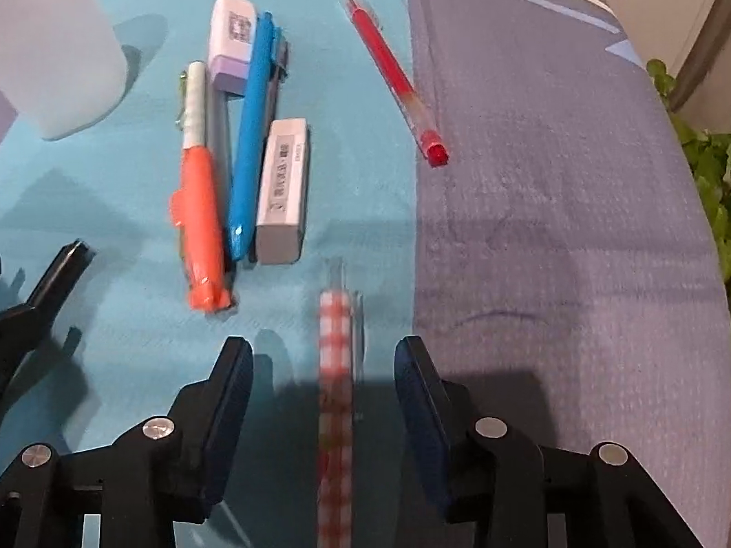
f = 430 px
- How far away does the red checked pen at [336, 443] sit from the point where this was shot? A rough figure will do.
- Around 11 cm.
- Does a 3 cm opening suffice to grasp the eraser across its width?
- yes
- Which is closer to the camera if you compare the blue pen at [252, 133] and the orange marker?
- Pretty sure it's the orange marker.
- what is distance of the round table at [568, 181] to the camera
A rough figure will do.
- The camera is 16 cm from the round table.
